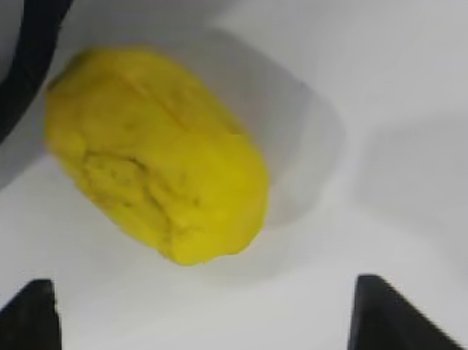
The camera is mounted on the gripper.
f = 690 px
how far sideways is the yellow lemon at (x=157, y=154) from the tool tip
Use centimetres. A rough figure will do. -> Roughly 1cm left for the yellow lemon at (x=157, y=154).
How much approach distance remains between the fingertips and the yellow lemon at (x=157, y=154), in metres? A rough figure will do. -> Something like 0.09m.
